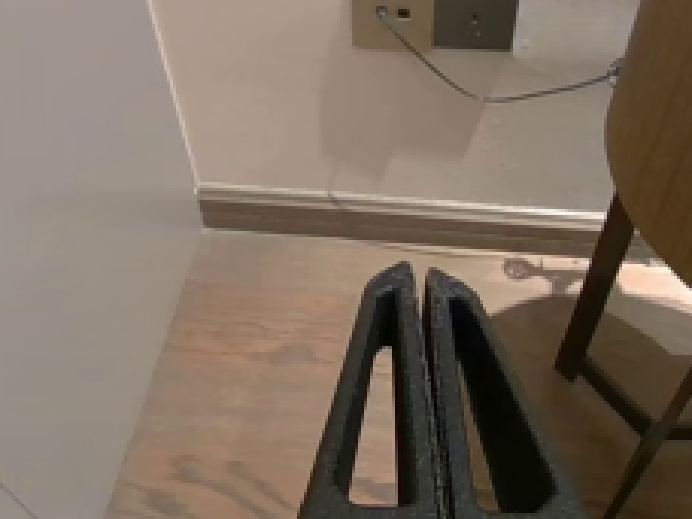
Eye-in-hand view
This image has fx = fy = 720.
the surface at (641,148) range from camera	18 in
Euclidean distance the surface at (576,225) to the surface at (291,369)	22 in
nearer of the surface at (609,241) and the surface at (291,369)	The surface at (609,241)
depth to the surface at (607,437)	39 in
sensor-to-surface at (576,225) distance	49 in
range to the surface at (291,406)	41 in
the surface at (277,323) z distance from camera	45 in
